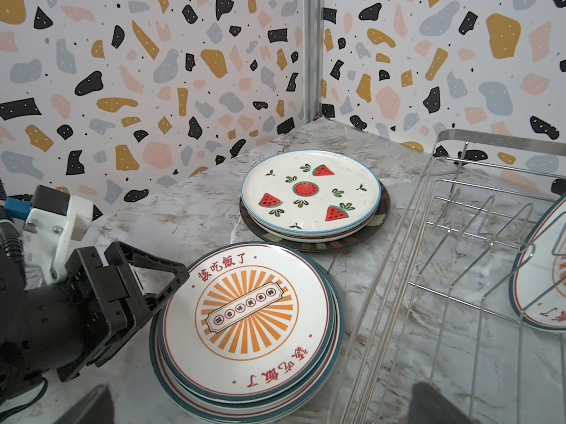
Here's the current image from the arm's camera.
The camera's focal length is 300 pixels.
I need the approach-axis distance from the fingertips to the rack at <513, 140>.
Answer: Approximately 30 centimetres.
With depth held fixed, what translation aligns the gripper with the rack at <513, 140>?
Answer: 30 centimetres to the right and 1 centimetre up in the end effector's frame.
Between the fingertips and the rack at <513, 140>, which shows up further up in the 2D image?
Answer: The rack at <513, 140> is further up in the 2D image.
